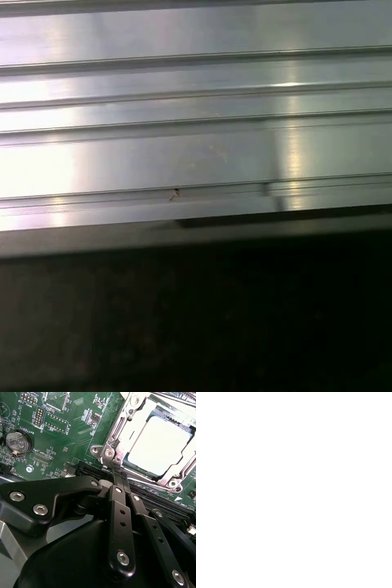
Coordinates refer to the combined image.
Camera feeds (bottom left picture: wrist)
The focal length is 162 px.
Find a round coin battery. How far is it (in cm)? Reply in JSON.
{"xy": [18, 441], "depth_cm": 14.4}
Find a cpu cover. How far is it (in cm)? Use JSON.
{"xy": [186, 470], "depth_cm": 15.1}
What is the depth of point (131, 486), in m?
0.165
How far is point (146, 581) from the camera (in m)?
0.067
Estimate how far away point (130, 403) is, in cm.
12.3
